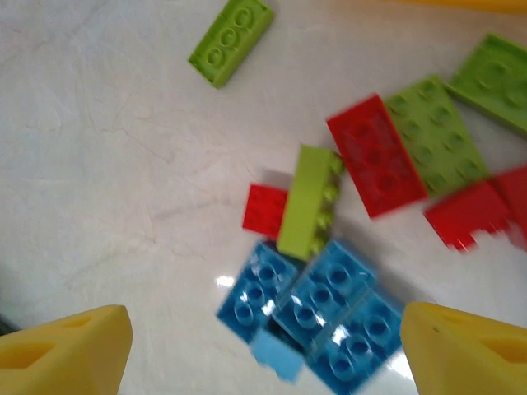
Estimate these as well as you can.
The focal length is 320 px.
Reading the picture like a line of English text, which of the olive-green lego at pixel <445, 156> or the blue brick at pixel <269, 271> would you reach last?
the olive-green lego
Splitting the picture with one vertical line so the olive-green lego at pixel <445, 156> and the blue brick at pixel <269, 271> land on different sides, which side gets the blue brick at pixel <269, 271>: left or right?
left
